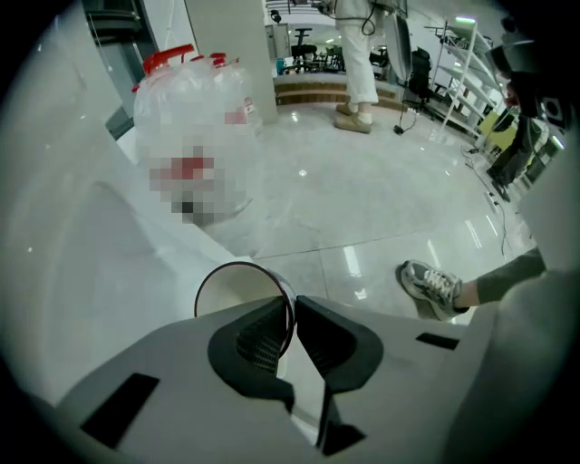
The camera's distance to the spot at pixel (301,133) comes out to 786 mm.
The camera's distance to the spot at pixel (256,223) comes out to 457 mm.
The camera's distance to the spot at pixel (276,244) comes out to 414 mm.
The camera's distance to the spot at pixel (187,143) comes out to 250 mm.
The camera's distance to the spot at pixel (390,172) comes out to 551 mm.
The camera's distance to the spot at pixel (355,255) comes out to 377 mm.
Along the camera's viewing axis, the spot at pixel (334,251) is 388 mm out.
